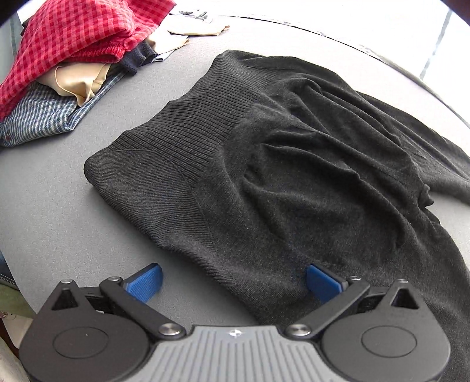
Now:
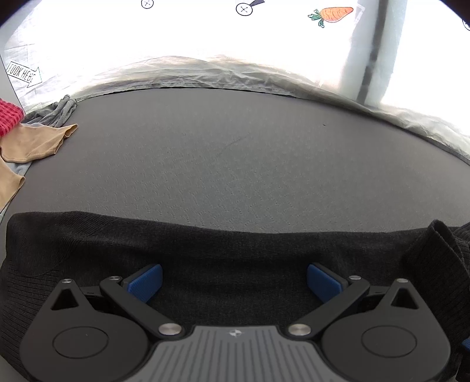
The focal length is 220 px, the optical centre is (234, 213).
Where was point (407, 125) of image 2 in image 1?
[448, 103]
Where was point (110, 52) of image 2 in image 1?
out of view
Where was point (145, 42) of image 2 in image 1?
out of view
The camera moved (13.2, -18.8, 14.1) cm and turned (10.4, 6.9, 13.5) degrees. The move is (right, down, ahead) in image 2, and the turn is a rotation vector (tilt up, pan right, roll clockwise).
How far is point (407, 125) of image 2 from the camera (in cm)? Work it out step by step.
Same point in image 1: (448, 103)
Lens distortion: too large to triangulate
Estimated depth ≈ 28.9 cm
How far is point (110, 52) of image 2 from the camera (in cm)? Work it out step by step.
Same point in image 1: out of view, so can't triangulate
Estimated depth ≈ 33.3 cm
